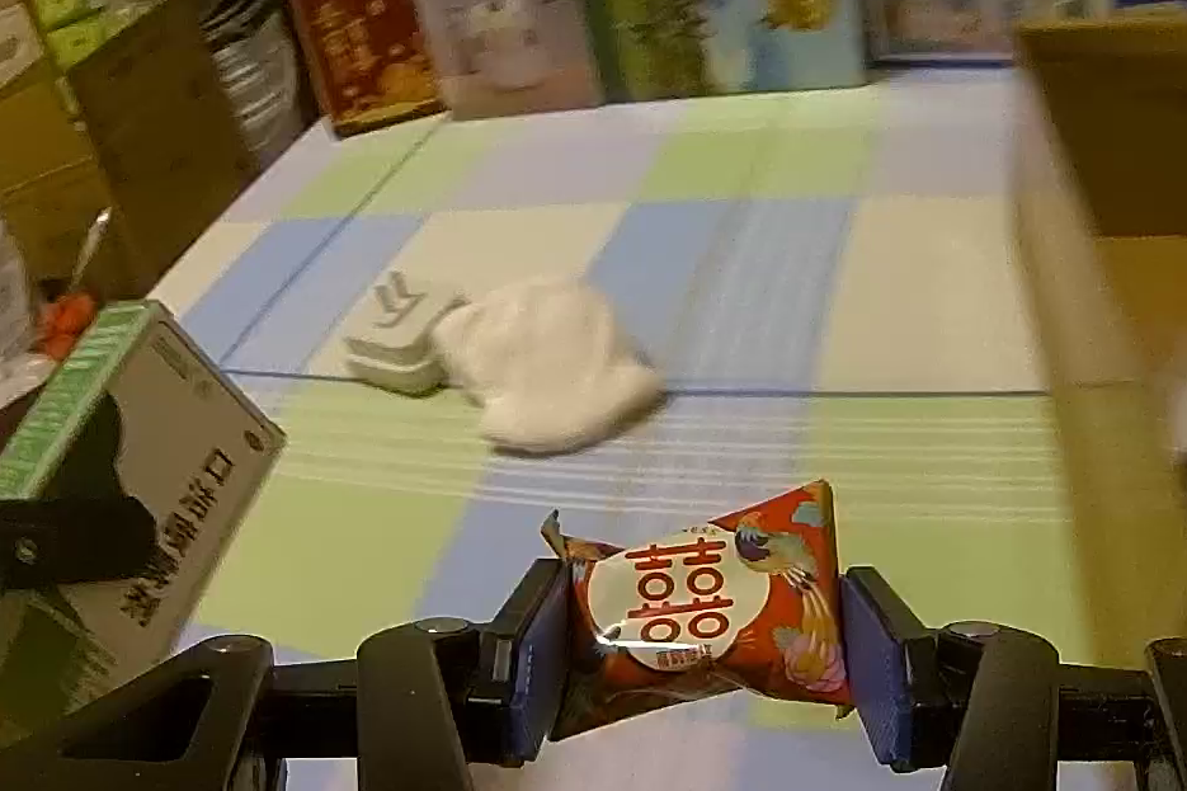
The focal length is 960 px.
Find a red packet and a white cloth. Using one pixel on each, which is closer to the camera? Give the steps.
Red packet: pixel (717, 606), depth ≈ 13.2 cm
White cloth: pixel (555, 377), depth ≈ 43.2 cm
Comparison: 13.2 < 43.2
Closer: red packet
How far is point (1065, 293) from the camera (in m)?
0.320
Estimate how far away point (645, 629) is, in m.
0.130
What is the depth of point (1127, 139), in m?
0.448
